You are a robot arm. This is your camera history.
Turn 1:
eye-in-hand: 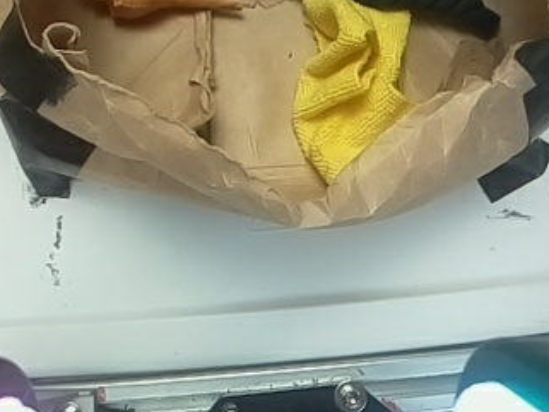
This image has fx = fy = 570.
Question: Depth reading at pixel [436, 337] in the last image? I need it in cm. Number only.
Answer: 29.6

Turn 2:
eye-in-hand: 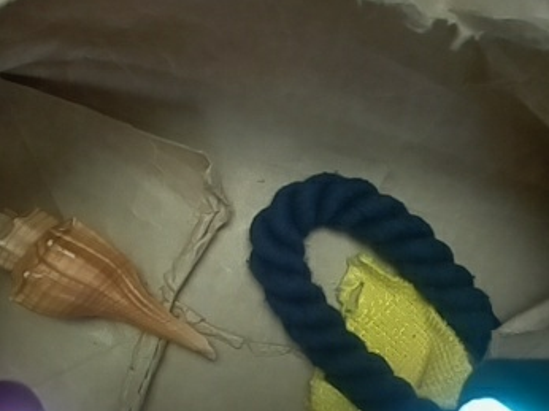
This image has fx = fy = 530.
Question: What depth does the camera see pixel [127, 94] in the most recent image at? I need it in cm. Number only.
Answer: 18.5

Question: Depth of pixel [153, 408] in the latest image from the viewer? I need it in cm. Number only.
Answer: 17.2

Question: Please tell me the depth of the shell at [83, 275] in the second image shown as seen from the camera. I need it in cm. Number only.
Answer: 15.7

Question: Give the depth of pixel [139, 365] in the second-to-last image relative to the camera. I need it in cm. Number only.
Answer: 28.8

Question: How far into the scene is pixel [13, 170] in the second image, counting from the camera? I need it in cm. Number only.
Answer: 18.1

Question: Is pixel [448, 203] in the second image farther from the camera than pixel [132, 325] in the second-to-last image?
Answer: nope

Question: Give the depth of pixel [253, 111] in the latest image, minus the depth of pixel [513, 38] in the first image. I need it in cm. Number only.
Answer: -11.6

